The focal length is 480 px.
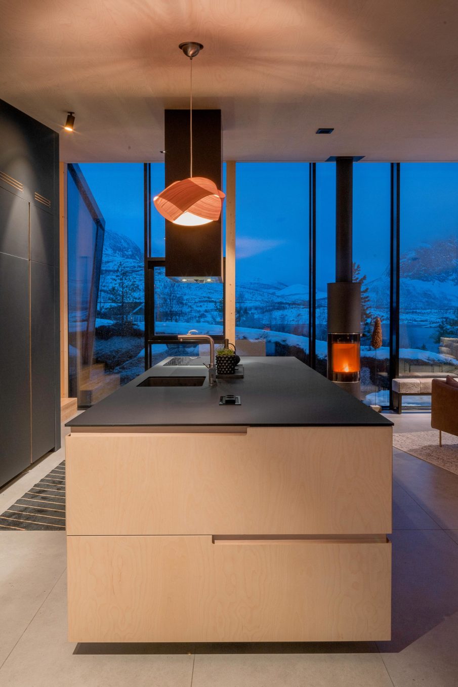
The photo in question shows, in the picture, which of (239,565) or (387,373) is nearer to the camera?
(239,565)

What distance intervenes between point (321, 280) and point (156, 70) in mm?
3567

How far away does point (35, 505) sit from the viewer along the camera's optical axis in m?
3.23

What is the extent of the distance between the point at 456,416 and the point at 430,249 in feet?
9.25

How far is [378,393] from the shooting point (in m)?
6.38

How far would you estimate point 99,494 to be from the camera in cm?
173

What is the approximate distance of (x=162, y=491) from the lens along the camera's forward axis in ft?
5.70

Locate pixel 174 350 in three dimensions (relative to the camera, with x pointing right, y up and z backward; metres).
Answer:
(-0.70, -0.09, -6.18)

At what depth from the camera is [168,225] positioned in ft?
12.4

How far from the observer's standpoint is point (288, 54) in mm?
3135

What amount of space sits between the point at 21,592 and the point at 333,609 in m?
1.42

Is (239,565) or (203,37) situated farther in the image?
(203,37)

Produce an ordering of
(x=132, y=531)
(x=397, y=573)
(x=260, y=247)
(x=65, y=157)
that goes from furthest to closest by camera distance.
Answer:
1. (x=260, y=247)
2. (x=65, y=157)
3. (x=397, y=573)
4. (x=132, y=531)

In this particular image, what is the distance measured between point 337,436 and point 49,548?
1816 millimetres

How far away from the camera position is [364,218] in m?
6.23

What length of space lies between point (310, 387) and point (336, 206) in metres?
3.61

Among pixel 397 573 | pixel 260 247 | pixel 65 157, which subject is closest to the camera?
pixel 397 573

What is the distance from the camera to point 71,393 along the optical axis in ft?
20.7

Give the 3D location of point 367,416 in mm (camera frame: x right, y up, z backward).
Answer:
(535, -282, -1859)

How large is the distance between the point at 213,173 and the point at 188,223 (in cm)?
71

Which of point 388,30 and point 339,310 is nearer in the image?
point 388,30

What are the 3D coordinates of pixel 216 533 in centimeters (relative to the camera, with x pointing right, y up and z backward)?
(-4, -69, -175)

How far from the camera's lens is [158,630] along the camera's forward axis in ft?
5.78
